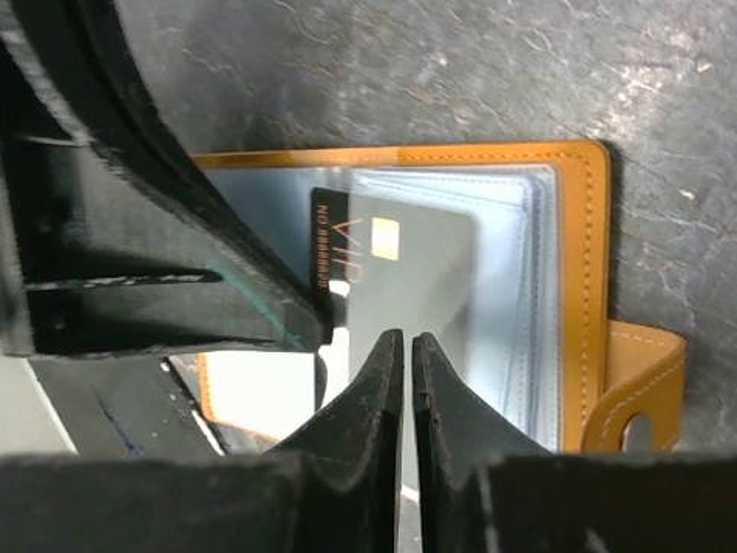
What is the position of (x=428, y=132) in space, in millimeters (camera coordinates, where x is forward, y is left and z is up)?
(164, -16, 39)

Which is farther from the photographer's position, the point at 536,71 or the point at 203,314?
the point at 203,314

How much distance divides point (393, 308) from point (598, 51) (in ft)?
0.276

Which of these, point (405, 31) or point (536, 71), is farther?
point (405, 31)

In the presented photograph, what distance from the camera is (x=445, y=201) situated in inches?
6.08

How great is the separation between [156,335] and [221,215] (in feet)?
0.135

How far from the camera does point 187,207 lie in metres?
0.166

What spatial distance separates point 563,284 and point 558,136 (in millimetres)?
35

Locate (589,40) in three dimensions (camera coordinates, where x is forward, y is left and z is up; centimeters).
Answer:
(13.1, -4.9, 5.3)

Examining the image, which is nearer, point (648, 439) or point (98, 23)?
point (648, 439)

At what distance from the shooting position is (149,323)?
183 mm

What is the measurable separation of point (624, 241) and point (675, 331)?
0.90 inches

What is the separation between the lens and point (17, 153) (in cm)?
15.4

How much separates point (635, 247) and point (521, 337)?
0.034 m

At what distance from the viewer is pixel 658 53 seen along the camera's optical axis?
0.122 metres

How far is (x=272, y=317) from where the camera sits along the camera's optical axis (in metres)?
0.180

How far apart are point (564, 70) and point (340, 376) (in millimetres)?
110

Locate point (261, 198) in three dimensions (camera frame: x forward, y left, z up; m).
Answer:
(0.202, 0.035, 0.026)

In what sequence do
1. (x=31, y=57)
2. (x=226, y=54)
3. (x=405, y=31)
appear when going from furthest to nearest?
(x=226, y=54)
(x=405, y=31)
(x=31, y=57)

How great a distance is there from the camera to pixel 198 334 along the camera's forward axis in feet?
0.603

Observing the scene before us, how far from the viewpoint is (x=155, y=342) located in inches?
7.14

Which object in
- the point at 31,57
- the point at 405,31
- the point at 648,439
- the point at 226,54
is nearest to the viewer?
the point at 648,439

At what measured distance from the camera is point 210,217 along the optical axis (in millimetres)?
171
